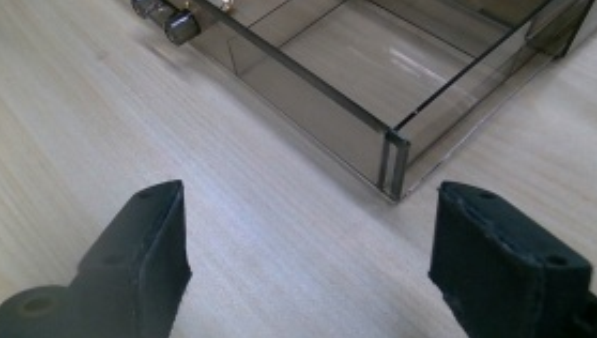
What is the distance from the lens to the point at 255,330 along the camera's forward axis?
123 millimetres

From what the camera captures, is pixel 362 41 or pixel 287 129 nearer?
pixel 287 129

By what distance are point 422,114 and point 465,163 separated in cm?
3.2

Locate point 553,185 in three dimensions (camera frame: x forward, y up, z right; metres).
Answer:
(0.145, -0.005, 0.077)

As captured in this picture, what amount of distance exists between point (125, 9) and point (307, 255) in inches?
5.79

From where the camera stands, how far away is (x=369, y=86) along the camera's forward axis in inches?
6.79

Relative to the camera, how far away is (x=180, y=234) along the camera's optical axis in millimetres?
94

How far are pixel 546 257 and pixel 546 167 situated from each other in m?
0.092

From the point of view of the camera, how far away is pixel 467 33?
0.185 metres

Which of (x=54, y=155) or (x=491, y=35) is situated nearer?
(x=54, y=155)

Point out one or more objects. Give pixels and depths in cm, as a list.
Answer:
- drawer knob (180, 28): 17.2 cm

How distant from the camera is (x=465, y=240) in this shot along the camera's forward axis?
0.083m

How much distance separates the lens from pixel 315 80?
0.134 metres

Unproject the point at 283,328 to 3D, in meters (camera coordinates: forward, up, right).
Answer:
(0.124, -0.043, -0.004)

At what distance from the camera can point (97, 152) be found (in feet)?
0.530

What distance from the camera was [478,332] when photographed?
0.270ft

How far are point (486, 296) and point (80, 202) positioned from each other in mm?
126

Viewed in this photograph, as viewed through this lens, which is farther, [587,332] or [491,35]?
[491,35]
